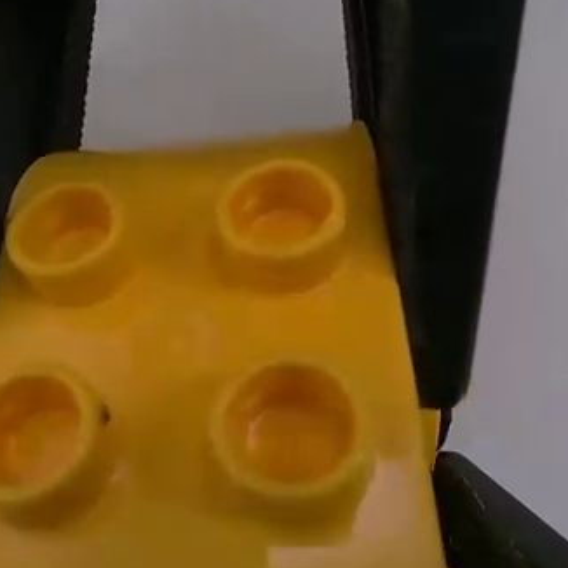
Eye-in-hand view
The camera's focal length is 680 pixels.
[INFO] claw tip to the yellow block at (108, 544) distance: 0.047 m.
